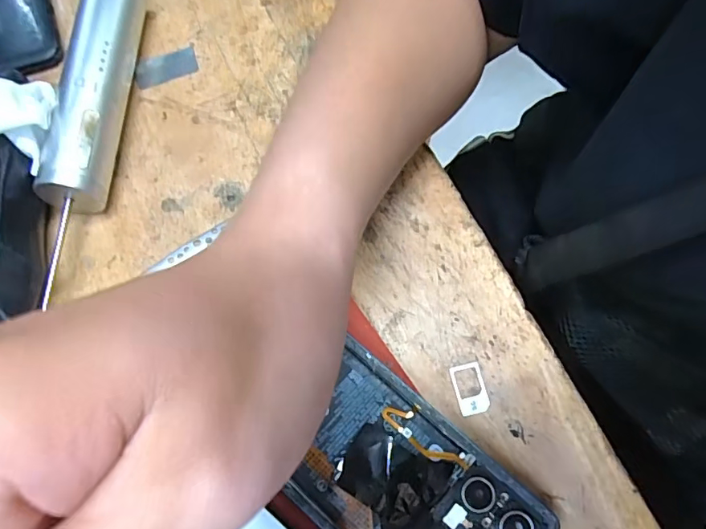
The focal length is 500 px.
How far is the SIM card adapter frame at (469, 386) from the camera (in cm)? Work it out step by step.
Endpoints: (462, 363), (477, 415)
Actual size ~ 2.8 cm
Apparent size = sqrt((477 - 462)**2 + (415 - 363)**2) = 54 px
Depth = focal length * actual size / apparent size = 500 * 2.8 / 54 = 25.9 cm
